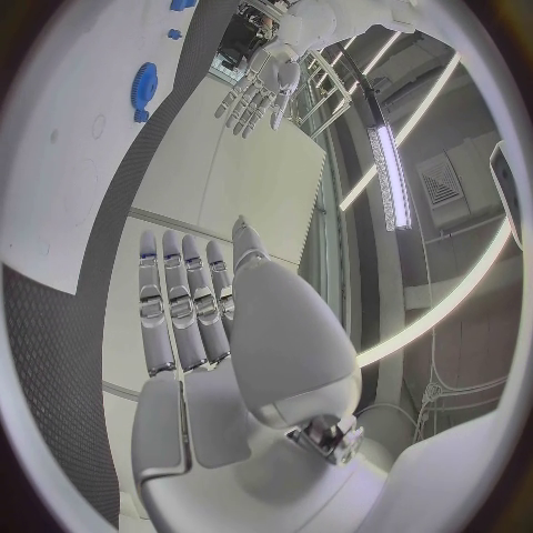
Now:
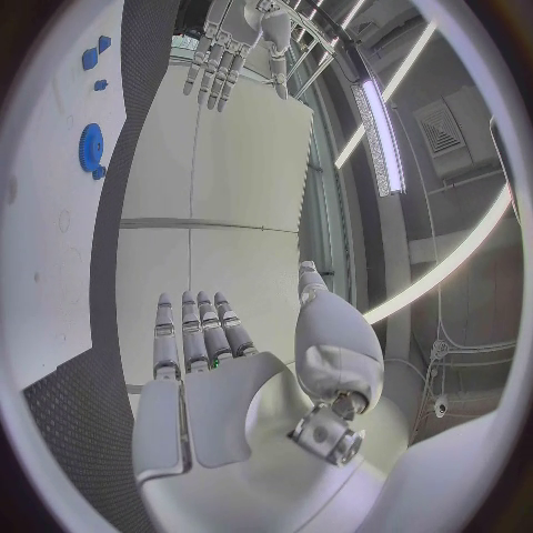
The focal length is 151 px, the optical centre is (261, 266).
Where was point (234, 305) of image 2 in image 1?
hidden
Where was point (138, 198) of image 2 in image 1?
[150, 191]
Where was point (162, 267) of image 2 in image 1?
[162, 266]
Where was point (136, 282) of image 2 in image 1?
[131, 274]
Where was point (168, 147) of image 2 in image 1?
[188, 151]
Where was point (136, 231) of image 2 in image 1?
[141, 222]
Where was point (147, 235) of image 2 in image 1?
[152, 230]
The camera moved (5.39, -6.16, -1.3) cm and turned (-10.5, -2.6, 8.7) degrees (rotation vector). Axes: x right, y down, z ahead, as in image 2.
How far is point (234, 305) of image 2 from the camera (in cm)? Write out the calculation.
Match in image 1: hidden, so can't triangulate
Depth by eye ≈ 98.9 cm
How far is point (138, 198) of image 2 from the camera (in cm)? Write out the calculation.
Match in image 1: (150, 191)
Lens distortion: too large to triangulate
Depth by eye ≈ 74.4 cm
